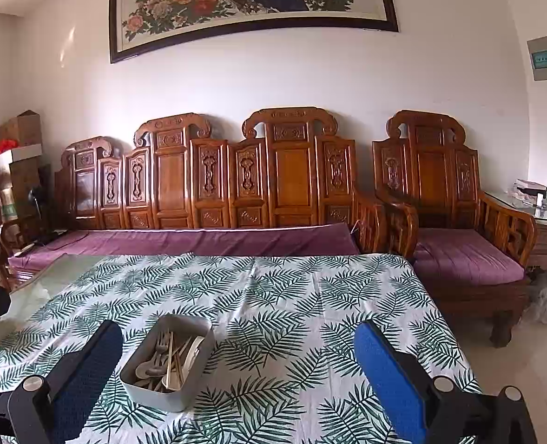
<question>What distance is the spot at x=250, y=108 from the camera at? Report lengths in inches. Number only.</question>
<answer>60.9</answer>
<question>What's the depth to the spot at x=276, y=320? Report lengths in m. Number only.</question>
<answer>0.622</answer>
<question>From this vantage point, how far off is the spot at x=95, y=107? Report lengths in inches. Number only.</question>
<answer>63.2</answer>
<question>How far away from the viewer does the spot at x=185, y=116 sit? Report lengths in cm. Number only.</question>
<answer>155.6</answer>
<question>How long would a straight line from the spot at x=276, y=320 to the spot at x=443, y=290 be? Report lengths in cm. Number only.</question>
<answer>73.4</answer>
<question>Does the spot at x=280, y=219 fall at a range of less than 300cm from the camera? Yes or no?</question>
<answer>Yes</answer>
